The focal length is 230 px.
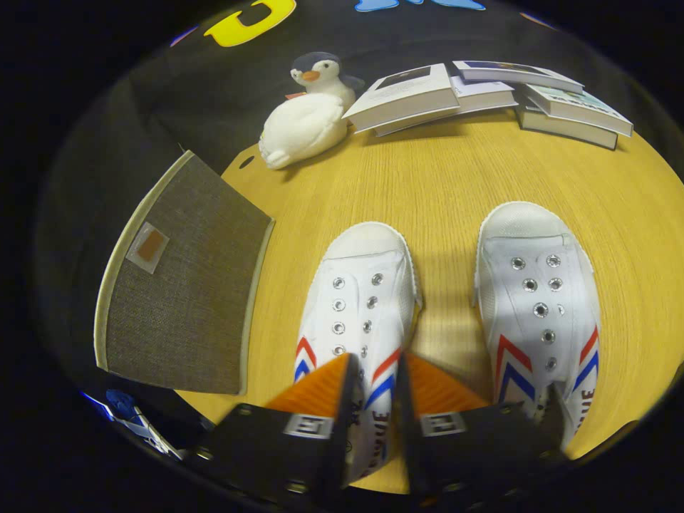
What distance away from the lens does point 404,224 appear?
0.23 m

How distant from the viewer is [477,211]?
19.7 cm

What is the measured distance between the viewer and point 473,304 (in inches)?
6.33

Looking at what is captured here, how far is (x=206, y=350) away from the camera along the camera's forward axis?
0.20m

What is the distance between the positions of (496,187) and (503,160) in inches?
2.16

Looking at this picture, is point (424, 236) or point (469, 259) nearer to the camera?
point (469, 259)

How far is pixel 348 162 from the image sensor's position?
1.094 ft

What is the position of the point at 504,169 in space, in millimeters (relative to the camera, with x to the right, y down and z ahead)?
(177, -116, 199)

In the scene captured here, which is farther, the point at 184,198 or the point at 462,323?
the point at 184,198

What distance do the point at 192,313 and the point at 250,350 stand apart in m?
0.10

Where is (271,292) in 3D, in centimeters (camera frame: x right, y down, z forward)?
(-8.9, 5.0, 27.9)

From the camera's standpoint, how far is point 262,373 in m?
0.23

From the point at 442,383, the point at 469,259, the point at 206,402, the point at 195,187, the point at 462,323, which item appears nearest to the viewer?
the point at 442,383

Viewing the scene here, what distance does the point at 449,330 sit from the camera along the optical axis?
161 millimetres

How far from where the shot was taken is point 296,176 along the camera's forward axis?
0.39 metres

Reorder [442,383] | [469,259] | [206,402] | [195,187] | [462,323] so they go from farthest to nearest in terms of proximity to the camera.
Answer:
[206,402]
[195,187]
[469,259]
[462,323]
[442,383]

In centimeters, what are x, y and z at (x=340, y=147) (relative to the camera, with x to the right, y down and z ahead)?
(-0.8, -21.9, 36.9)

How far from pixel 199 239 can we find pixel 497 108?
19.06 inches

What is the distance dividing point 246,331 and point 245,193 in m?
0.37

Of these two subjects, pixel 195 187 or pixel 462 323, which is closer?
pixel 462 323

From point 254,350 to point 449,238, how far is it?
26.2 centimetres

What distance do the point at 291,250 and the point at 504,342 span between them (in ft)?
0.85

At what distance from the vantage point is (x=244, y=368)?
0.23 meters
